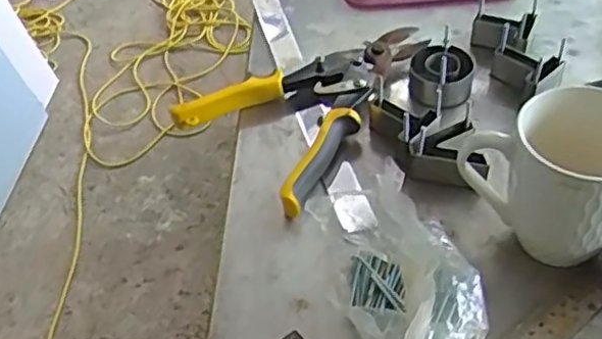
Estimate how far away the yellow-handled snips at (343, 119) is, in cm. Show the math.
Endpoints: (425, 40), (282, 208)
Physical span ~ 19.1 cm
Span in pixels = sqrt((425 - 282)**2 + (208 - 40)**2) = 221 px
Focal length ~ 680 px
Distance = focal length * physical span / span in pixels = 680 * 19.1 / 221 = 58.8 cm
